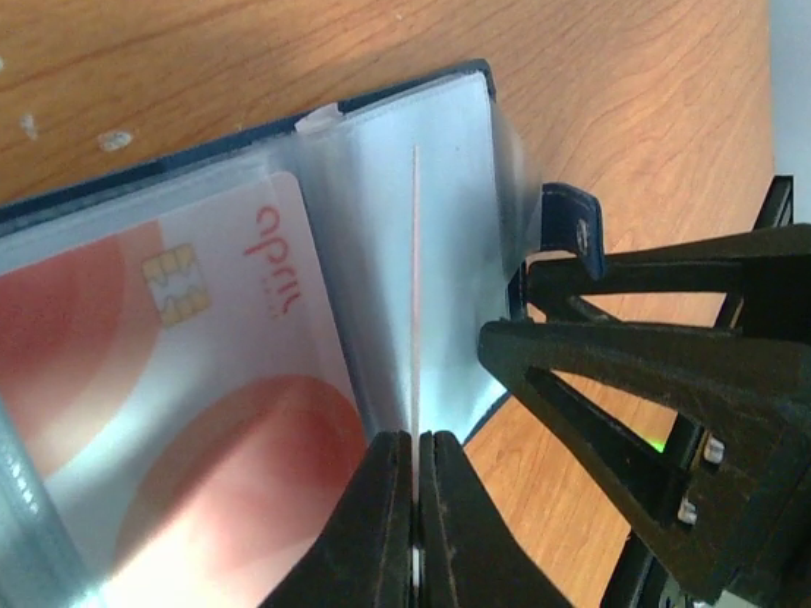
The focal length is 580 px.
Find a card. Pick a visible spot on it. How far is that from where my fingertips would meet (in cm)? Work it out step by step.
Where the fingertips would meet: pixel (411, 468), depth ≈ 9.5 cm
Card: pixel (163, 358), depth ≈ 8.7 cm
Forward = object depth − fingertip depth = 8.7 − 9.5 = -0.8 cm
Right of the fingertips ≈ -3.8 cm
Down from the fingertips ≈ -2.0 cm
Total distance = √(forward² + right² + down²) = √((-0.8)² + (-3.8)² + (-2.0)²) = 4.4 cm
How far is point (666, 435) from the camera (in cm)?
32.7
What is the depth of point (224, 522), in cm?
9.8
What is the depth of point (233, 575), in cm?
10.1
